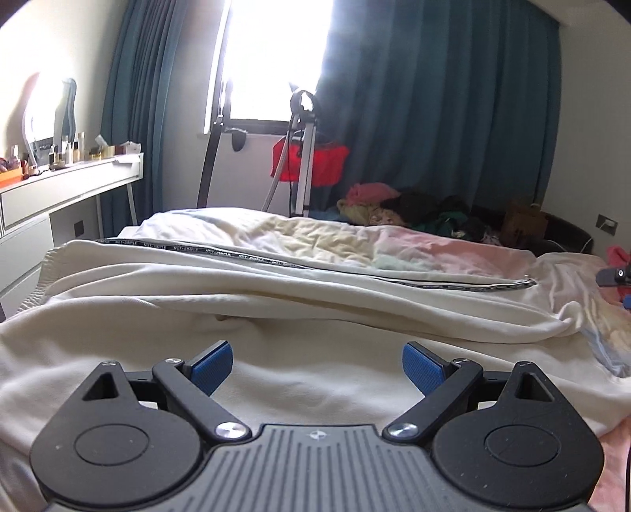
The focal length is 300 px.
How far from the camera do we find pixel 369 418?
26.4 cm

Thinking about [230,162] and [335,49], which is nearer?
[335,49]

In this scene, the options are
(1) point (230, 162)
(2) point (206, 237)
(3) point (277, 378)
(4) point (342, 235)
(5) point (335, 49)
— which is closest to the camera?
(3) point (277, 378)

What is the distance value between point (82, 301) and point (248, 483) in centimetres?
31.0

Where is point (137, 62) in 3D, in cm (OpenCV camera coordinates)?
(-127.0, -150.2, 136.7)

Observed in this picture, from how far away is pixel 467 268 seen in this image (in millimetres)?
647

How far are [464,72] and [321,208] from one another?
50.86 inches

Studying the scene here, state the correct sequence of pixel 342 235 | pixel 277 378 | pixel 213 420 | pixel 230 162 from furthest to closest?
pixel 230 162
pixel 342 235
pixel 277 378
pixel 213 420

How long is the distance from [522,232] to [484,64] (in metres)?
1.118

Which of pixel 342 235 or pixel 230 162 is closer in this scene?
pixel 342 235

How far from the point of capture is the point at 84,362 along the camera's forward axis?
0.208 metres

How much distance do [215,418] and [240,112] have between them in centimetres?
212.2

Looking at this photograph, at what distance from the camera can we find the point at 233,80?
1.651 m

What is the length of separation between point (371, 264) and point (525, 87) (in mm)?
1913

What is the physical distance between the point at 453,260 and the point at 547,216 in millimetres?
1461

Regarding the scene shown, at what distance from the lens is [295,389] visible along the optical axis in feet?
0.943

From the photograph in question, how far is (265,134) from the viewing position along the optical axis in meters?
1.725

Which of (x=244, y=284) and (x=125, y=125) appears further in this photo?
(x=125, y=125)

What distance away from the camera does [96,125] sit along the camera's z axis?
1.464m

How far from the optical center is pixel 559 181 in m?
1.491

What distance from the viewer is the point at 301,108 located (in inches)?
41.78

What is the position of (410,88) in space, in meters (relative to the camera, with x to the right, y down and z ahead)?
(0.544, -1.104, 1.429)

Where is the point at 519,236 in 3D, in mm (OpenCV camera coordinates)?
(1186, -233, 1434)
